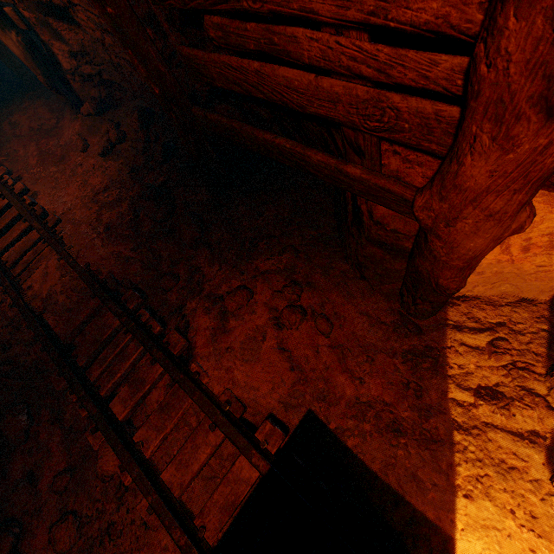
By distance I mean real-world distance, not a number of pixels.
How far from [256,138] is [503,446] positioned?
9.47ft

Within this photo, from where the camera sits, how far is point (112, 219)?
140 inches

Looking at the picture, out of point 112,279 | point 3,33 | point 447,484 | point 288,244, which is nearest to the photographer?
point 447,484

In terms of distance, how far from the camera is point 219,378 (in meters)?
2.42

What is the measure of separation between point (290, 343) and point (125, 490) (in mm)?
1828

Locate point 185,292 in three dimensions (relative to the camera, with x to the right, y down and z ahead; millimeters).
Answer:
(-1007, 167, 3055)

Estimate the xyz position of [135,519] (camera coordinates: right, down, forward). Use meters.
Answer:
(-1.11, 1.91, 2.18)

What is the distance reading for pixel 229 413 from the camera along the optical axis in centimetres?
225

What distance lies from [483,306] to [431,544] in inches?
66.0

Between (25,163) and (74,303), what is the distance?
3.85 m

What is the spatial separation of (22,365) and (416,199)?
4279 millimetres

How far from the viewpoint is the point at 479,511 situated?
178 cm

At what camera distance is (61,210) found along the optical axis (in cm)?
405

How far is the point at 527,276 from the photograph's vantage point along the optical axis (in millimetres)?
2051

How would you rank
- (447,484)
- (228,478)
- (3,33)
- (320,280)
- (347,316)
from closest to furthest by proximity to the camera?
(447,484) < (228,478) < (347,316) < (320,280) < (3,33)

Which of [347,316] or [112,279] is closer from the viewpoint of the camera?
[347,316]

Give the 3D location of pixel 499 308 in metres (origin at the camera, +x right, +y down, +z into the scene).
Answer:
(1.78, 0.25, 2.22)

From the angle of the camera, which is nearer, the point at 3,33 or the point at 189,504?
the point at 189,504

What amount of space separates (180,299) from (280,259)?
1180 mm

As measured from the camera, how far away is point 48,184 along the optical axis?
4527 mm

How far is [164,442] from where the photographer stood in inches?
92.4

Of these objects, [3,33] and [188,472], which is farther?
[3,33]

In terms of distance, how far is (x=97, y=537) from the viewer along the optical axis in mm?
2244
